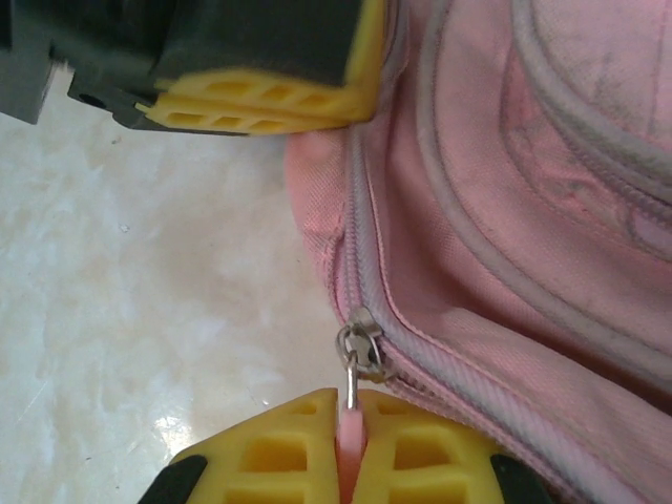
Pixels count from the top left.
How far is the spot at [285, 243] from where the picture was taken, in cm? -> 16.1 centimetres
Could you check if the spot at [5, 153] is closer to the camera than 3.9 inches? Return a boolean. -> False
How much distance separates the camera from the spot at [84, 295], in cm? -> 17.3 centimetres
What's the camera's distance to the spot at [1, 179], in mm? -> 222 millimetres
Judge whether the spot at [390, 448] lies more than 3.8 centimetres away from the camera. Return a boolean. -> True
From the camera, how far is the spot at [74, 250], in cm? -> 18.6 centimetres
